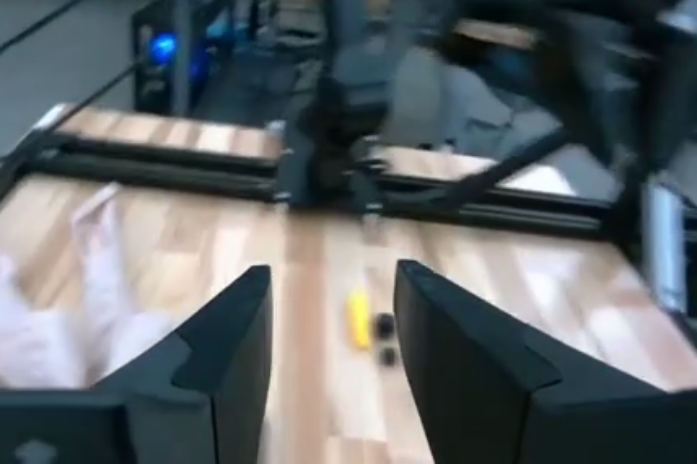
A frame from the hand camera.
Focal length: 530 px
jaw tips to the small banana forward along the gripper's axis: 12.4 inches.
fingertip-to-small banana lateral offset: 2.3 inches to the right.
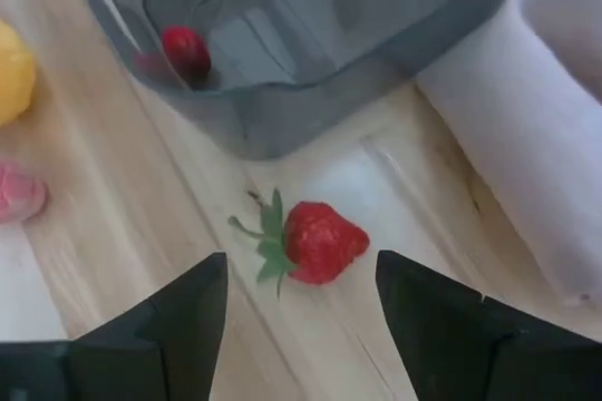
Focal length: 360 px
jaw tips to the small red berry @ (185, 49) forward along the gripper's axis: 2.9 inches.
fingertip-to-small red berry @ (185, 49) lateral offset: 1.8 inches to the left.
